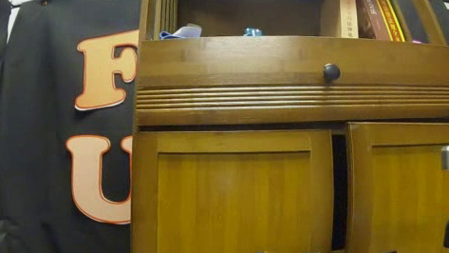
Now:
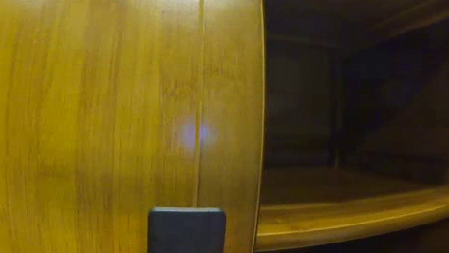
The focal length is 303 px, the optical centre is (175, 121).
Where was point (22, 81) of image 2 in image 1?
[248, 216]
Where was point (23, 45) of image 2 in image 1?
[247, 202]
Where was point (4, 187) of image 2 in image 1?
out of view
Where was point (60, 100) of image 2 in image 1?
[264, 223]
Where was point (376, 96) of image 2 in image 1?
hidden
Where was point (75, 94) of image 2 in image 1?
[270, 220]
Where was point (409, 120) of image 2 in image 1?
hidden
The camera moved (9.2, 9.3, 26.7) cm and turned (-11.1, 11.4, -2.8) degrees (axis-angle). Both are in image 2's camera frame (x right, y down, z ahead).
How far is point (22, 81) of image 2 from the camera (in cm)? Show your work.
Match in image 1: (248, 216)
Lens distortion: too large to triangulate
Depth ~ 14.2 cm
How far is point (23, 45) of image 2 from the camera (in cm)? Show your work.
Match in image 1: (247, 202)
Lens distortion: too large to triangulate
Depth ~ 14.2 cm
